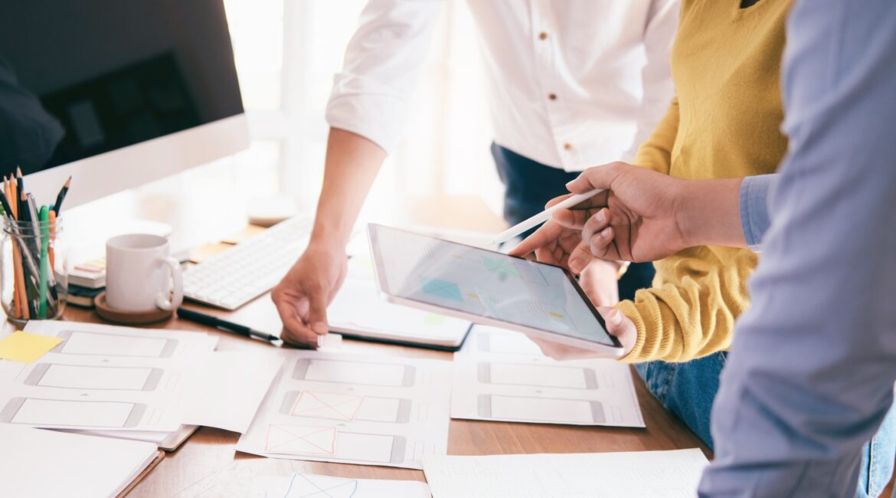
Looking at the white keyboard and the pencil at [27, 250], what sits nearer the lens is the pencil.
Along its longest axis, the pencil at [27, 250] measures 15 centimetres.
The pen at [542, 217] measures 1 centimetre across.
The white paper at [353, 411] sits 109 centimetres from the camera.
